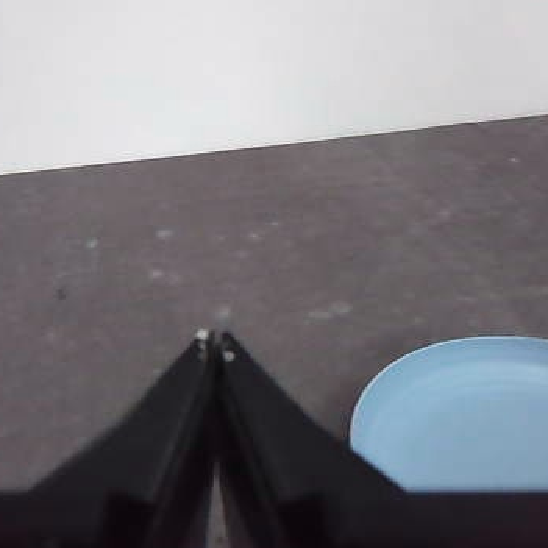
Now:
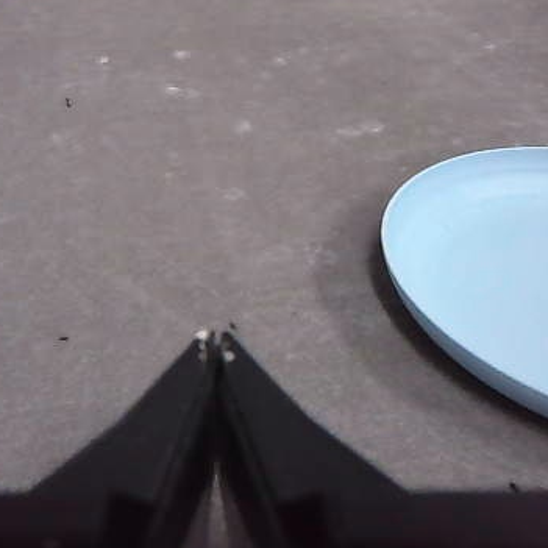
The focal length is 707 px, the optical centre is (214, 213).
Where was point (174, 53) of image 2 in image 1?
[157, 233]
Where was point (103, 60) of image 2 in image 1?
[92, 244]
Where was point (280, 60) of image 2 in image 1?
[254, 236]
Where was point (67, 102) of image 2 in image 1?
[61, 293]
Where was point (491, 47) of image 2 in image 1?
[445, 213]
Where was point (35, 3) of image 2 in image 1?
[27, 183]
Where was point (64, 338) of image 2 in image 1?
out of view
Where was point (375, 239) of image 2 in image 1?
[347, 435]
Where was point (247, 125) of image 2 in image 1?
[227, 311]
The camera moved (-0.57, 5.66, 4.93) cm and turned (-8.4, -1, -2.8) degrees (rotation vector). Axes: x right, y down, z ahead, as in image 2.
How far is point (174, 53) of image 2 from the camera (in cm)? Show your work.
Same point in image 1: (157, 233)
Lens distortion: small
Corrected for the turn = (157, 233) rotated by (8.4, 1, 2.8) degrees = (171, 126)
Parallax in y = 126 - 53 = 73 px
Pixels from centre = 126 - 213 = -87 px
Depth = (focal length * move down - pixels from centre * move ahead) / parallax = (707 * 5.66 - (-87) * 4.93) / 73 = (4001.62 - (-428.91)) / 73 = 4430.53 / 73 = 60.7 cm
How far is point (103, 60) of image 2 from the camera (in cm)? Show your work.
Same point in image 1: (92, 244)
Lens distortion: small
Corrected for the turn = (92, 244) rotated by (8.4, 1, 2.8) degrees = (105, 134)
Parallax in y = 134 - 60 = 74 px
Pixels from centre = 134 - 213 = -79 px
Depth = (focal length * move down - pixels from centre * move ahead) / parallax = (707 * 5.66 - (-79) * 4.93) / 74 = (4001.62 - (-389.47)) / 74 = 4391.09 / 74 = 59.3 cm
